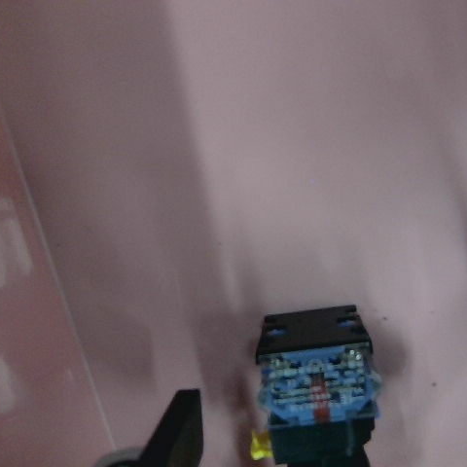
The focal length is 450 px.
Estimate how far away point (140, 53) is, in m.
0.137
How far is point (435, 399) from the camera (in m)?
0.166
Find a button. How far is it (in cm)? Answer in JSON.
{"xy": [317, 384], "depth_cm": 13.3}
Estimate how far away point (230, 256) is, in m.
0.152
